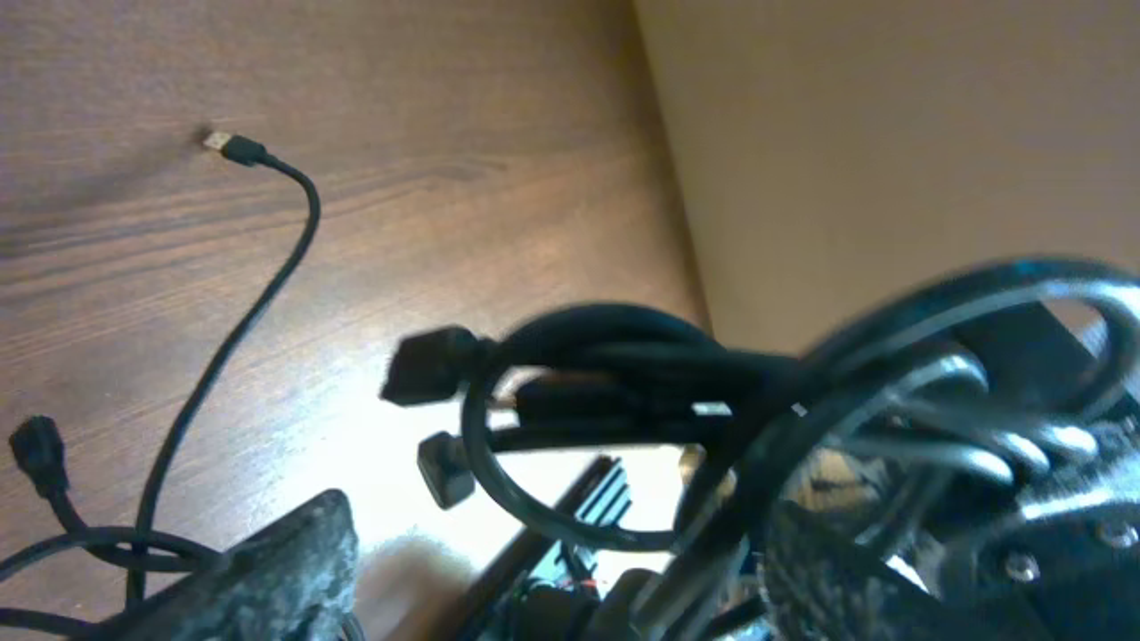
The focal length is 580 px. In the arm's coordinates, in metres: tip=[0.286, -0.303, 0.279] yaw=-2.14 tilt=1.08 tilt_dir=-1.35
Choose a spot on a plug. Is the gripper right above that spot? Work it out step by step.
Plug: pixel (38, 444)
Where the gripper would land: (73, 472)
Offset right in the image ≈ -0.014 m
Offset up in the image ≈ 0.013 m
Image right, in the arm's axes = (cos(yaw), sin(yaw)) = (cos(-2.14), sin(-2.14)) = (-0.539, -0.842)
Image up, in the arm's axes = (-sin(yaw), cos(yaw)) = (0.842, -0.539)
Move = offset right * image right + offset up * image up = -0.014 * (-0.539, -0.842) + 0.013 * (0.842, -0.539) = (0.018, 0.005) m
New position = tip + move = (0.286, -0.303) + (0.018, 0.005) = (0.304, -0.298) m
Distance to move = sqrt(0.018^2 + 0.005^2) = 0.019 m
Lined up (within 0.02 m)? 0.019 < 0.02, so yes
